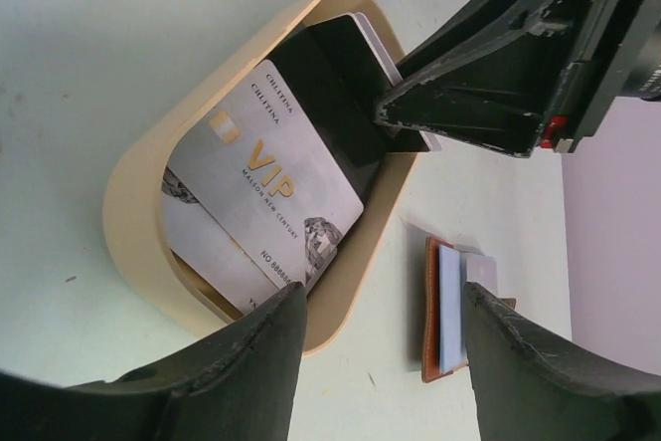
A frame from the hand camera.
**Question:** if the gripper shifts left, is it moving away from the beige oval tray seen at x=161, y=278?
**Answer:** No

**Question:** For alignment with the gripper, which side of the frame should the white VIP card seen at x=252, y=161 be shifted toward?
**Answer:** Right

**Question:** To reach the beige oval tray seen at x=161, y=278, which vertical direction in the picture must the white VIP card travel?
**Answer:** Down

